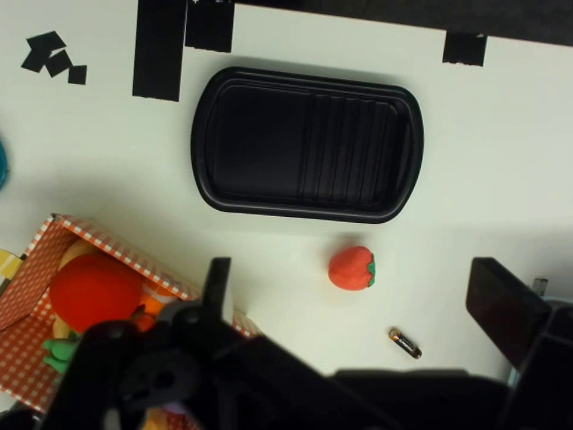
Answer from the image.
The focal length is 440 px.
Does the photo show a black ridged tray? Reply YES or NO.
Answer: YES
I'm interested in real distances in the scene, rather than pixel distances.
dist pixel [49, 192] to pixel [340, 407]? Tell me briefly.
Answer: I'd say 495 millimetres.
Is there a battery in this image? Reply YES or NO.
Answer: YES
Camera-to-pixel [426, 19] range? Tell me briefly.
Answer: Maybe 1172 millimetres.
